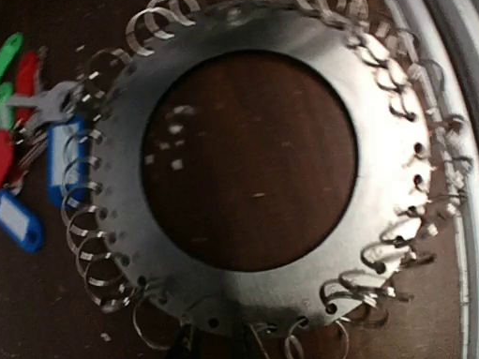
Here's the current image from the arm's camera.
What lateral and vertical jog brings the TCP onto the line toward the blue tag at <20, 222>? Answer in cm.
left 10.7 / up 0.1
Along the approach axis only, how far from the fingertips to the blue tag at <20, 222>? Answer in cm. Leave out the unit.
6.0
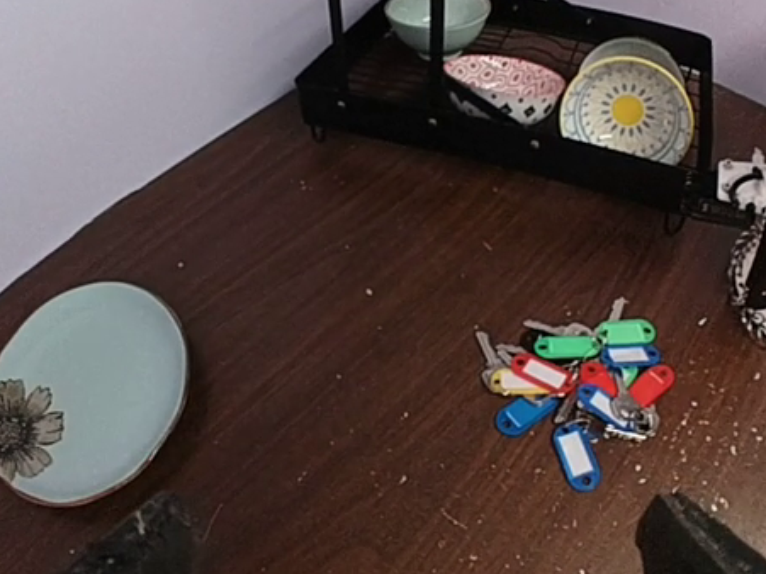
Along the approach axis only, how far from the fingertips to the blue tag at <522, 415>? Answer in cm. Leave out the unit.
22.8
